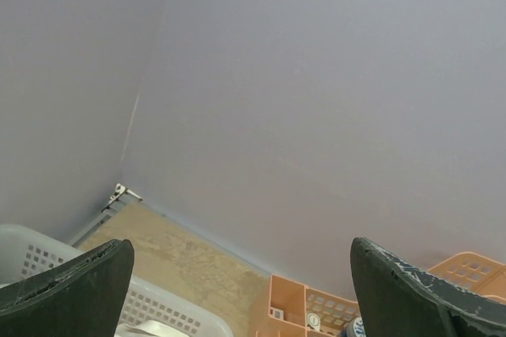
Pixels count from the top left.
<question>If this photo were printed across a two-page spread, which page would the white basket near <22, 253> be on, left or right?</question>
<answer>left</answer>
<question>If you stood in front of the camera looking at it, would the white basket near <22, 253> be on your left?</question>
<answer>no</answer>
